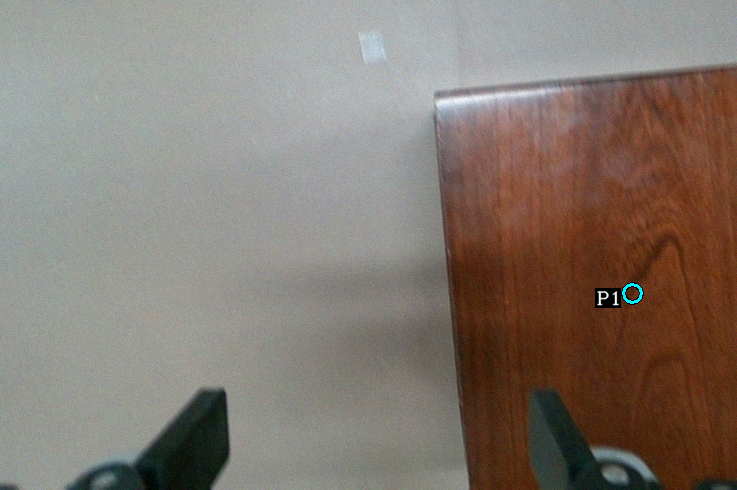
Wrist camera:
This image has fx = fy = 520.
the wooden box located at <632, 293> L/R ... right
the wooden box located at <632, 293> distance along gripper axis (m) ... 0.205
